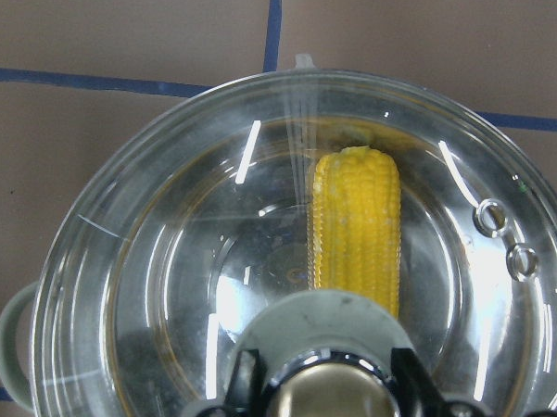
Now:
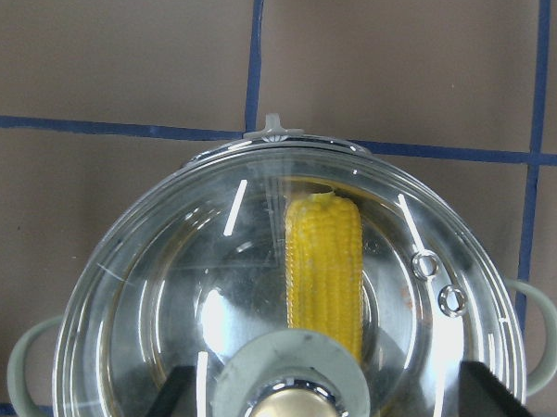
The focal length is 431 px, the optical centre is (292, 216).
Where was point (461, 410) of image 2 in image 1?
on the gripper
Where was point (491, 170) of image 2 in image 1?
[530, 139]
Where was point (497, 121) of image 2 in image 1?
[536, 86]
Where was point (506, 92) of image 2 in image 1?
[546, 54]
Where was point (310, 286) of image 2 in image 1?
[343, 250]
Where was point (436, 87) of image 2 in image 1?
[472, 47]
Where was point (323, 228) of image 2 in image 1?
[360, 183]
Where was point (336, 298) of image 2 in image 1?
[373, 264]
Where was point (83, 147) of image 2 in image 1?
[84, 104]
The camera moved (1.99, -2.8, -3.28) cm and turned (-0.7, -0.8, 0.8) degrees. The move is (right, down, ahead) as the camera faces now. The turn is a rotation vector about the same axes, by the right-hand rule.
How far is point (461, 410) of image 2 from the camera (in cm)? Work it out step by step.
Match in image 1: it moves with the camera, so can't triangulate
Estimated depth ≈ 14.5 cm
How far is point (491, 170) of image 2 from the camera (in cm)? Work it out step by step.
Match in image 1: (530, 139)
Lens distortion: small
Without the rotation = (530, 139) rotated by (0.7, 0.8, -0.8) degrees = (537, 130)
Shift in x = 537 - 491 = 46 px
Pixels from centre = 537 - 292 = 245 px
Depth = (focal length * move right - pixels from centre * move ahead) / shift = (431 * 1.99 - 245 * (-3.28)) / 46 = (857.69 - (-803.6)) / 46 = 1661.29 / 46 = 36.1 cm
